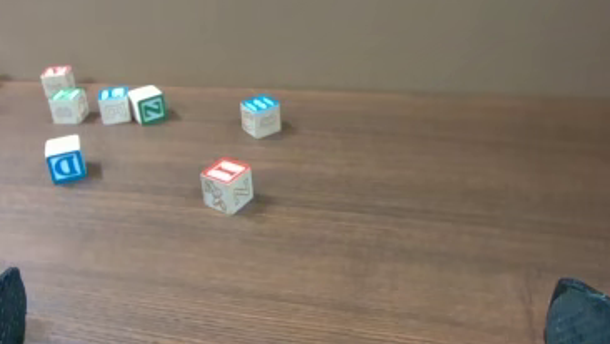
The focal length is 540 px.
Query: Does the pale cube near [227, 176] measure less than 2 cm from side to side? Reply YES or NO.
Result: NO
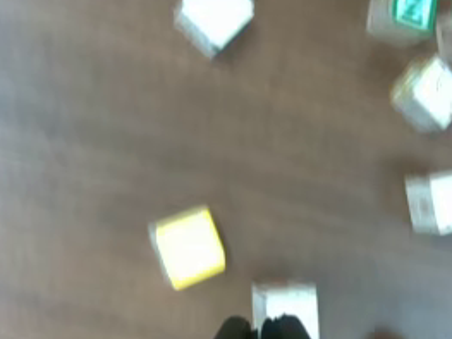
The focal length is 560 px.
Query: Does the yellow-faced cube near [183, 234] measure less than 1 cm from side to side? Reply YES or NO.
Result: NO
